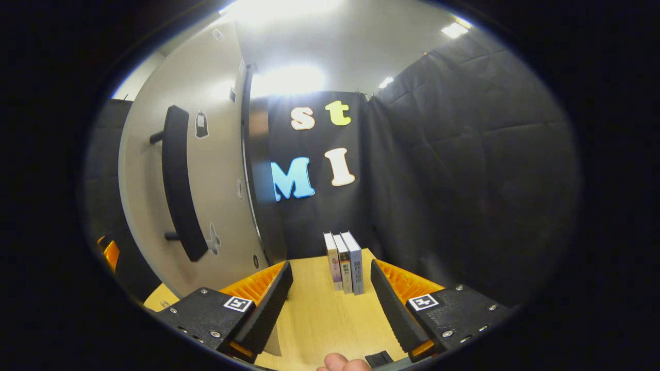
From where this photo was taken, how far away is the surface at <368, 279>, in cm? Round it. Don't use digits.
fifty-eight centimetres

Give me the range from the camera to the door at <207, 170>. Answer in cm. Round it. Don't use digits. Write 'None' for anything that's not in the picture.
eighteen centimetres

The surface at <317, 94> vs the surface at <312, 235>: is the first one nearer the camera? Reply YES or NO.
NO

